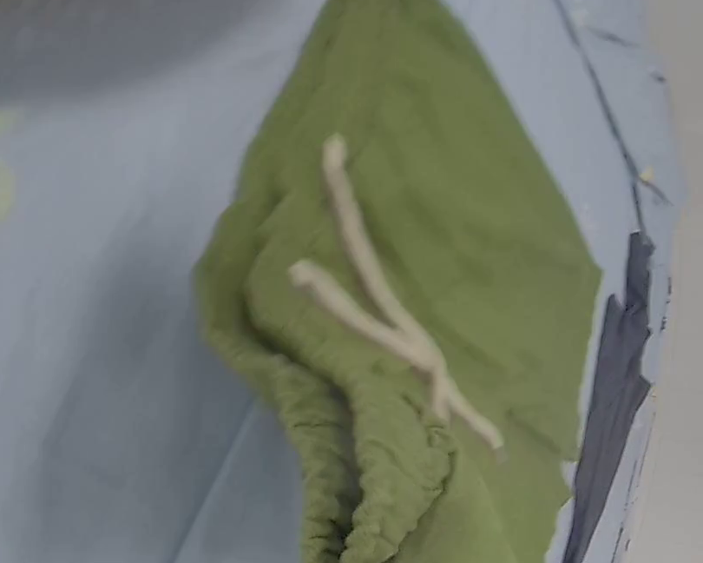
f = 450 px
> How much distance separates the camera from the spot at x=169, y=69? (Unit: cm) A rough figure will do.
16cm
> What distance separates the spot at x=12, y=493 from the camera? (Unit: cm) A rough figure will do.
11cm
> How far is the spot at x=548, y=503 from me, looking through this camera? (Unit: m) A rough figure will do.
0.42m
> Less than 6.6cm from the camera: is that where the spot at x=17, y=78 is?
no
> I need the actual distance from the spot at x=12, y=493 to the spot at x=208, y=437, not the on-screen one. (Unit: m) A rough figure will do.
0.08m
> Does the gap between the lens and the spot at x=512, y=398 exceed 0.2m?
yes
